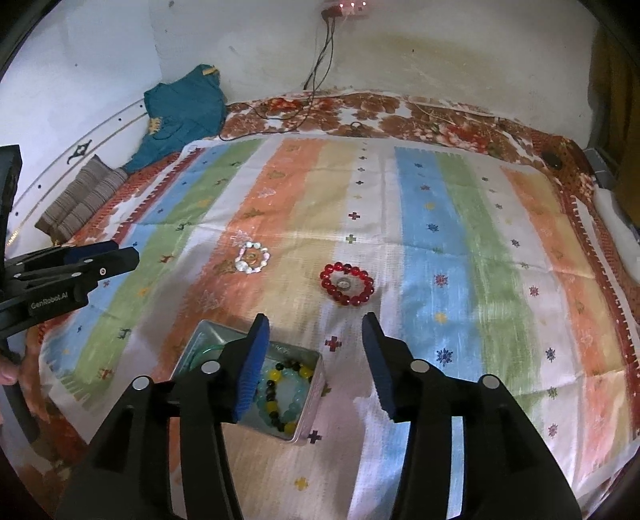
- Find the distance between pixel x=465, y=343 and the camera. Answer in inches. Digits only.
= 10.5
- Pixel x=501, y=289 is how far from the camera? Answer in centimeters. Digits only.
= 30.8
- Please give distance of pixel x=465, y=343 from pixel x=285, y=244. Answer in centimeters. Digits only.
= 31.3
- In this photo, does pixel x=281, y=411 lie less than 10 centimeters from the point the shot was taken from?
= no
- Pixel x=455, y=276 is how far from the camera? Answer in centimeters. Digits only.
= 33.3
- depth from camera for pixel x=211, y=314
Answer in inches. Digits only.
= 12.7
